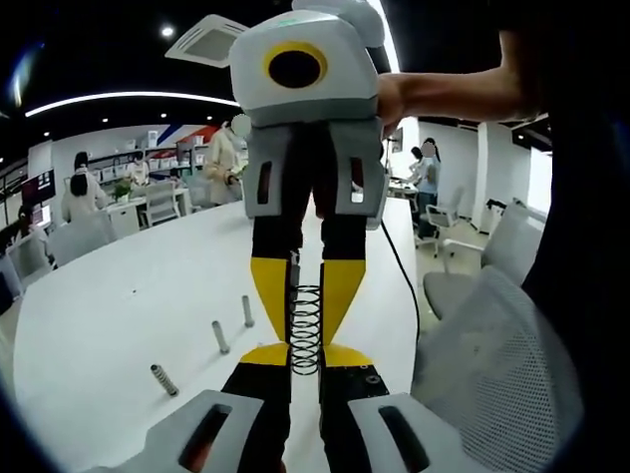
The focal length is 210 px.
Camera distance of the sprung pin at [162, 379]?
A. 0.309 meters
B. 0.154 meters
B. 0.154 meters
From the viewpoint of this shot, is point [172, 160] under 2 meters away?
A. No
B. Yes
A. No
Which one is more in the foreground, point [218, 139] or the bare pin at [221, 337]?
A. the bare pin at [221, 337]
B. point [218, 139]
A. the bare pin at [221, 337]
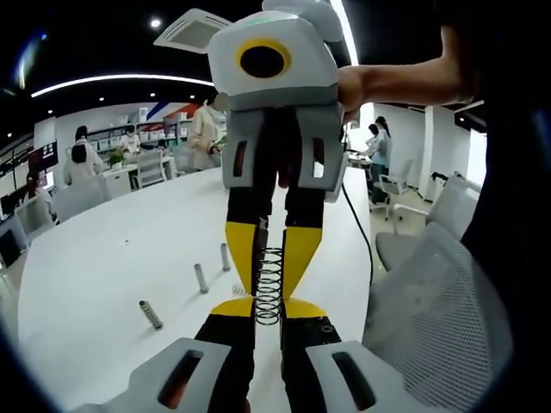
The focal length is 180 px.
Camera distance of the pins at [201, 277]?
A. 0.264 meters
B. 0.134 meters
C. 0.188 meters
A. 0.264 meters
From the viewpoint of this shot, is point [294, 63] under 0.04 meters away?
A. Yes
B. No
B. No
Which one is more in the foreground, point [401, 134] or point [148, 318]?
A. point [148, 318]
B. point [401, 134]
A. point [148, 318]
